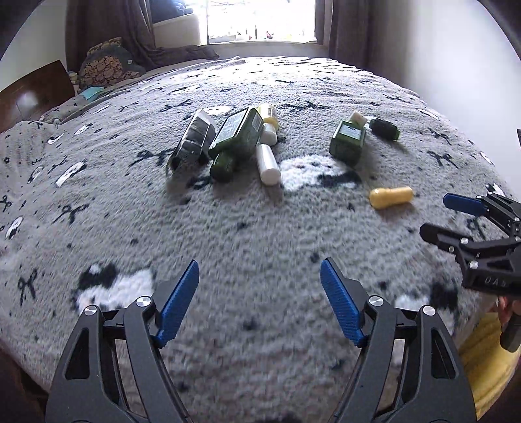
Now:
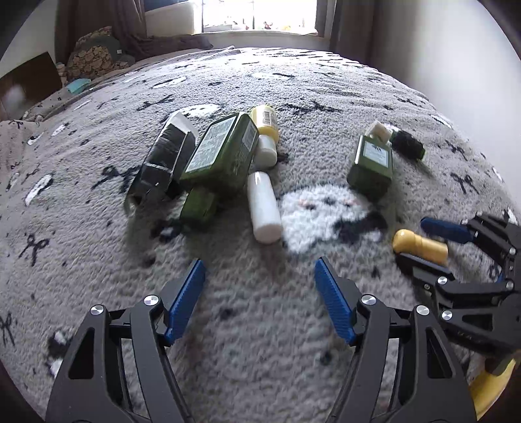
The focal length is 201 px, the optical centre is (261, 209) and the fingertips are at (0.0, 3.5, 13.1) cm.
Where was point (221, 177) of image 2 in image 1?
[239, 144]
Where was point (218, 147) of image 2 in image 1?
[236, 127]
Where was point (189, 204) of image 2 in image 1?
[217, 162]
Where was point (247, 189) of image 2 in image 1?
[256, 154]
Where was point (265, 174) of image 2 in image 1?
[268, 146]
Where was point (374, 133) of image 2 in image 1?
[352, 120]
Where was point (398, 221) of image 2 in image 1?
[370, 178]
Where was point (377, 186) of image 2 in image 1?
[351, 153]
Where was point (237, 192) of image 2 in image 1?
[250, 155]
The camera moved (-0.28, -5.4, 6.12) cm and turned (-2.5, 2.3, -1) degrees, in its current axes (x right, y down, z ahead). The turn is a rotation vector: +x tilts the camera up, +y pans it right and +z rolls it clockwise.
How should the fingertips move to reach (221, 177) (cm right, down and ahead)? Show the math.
Match in image 1: (239, 144)
Lens distortion: small
Without the rotation = (239, 144) rotated by (2.5, -2.3, 1) degrees = (232, 133)
Shift in y = 133 - 177 = -44 px
Pixels from centre = 133 - 209 = -76 px
Depth = (focal length · move down - pixels from centre · move ahead) / shift = (201 · (-5.4) - (-76) · 6.12) / (-44) = (-1085.4 - (-465.12)) / (-44) = -620.28 / (-44) = 14.1 cm
Right of the camera = (x - centre x) · depth / focal length = (221 - 261) · 14.1 / 201 = -2.8 cm
Down from the camera = (y - centre y) · depth / focal length = (177 - 209) · 14.1 / 201 = -2.2 cm
From the fingertips = (right, down, depth) - fingertips = (-2.8, -2.2, 14.1) - (0.0, 3.5, 13.1) = (-2.8, -5.7, 1.0) cm
Between the fingers? no
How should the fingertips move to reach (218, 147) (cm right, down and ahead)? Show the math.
Match in image 1: (236, 127)
Lens distortion: too large to triangulate
Estimated depth ≈ 14.2 cm
Right of the camera ≈ -3.1 cm
Down from the camera ≈ -4.6 cm
From the fingertips = (right, down, depth) - fingertips = (-3.1, -4.6, 14.2) - (0.0, 3.5, 13.1) = (-3.1, -8.1, 1.1) cm
Between the fingers? no
